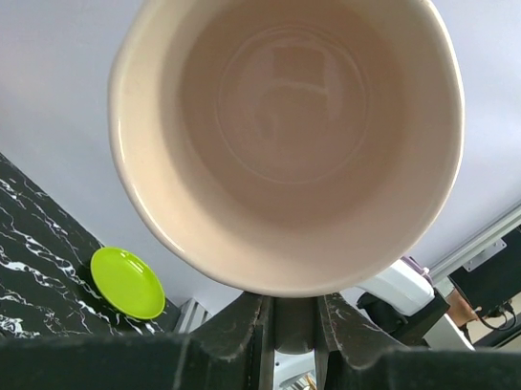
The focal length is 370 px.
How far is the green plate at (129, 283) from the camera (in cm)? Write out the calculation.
Physical size ~ 15.2 cm
Edges: (95, 251), (159, 314)
Size in pixels = sqrt((159 - 95)**2 + (314 - 251)**2) = 90 px
Distance from the camera = focal length * physical size / size in pixels = 370 * 15.2 / 90 = 62.5 cm
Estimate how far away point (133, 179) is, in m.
0.095
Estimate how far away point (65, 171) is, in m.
0.697
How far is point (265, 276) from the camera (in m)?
0.107
